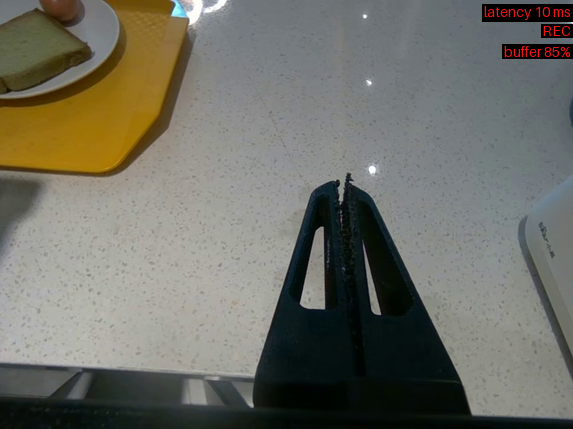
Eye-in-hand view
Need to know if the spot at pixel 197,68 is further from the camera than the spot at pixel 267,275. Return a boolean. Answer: true
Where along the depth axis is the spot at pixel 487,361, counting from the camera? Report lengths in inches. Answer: ~12.8 in
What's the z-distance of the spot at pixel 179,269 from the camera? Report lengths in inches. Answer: ~14.3 in
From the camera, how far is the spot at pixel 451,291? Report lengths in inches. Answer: ~14.0 in
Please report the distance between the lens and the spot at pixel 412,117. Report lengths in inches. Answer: ~18.1 in
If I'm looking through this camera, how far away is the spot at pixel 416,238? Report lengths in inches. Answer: ~15.1 in
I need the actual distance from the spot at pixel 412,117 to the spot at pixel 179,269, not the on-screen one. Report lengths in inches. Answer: ~12.7 in
